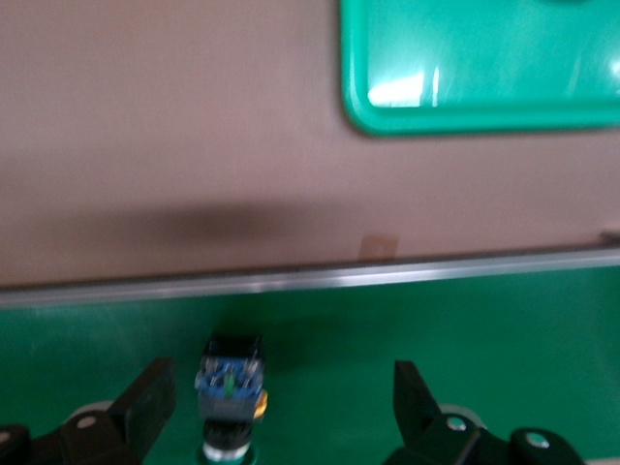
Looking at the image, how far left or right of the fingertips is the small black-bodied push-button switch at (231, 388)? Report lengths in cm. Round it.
The side offset from the fingertips to the small black-bodied push-button switch at (231, 388) works out to 4 centimeters left.
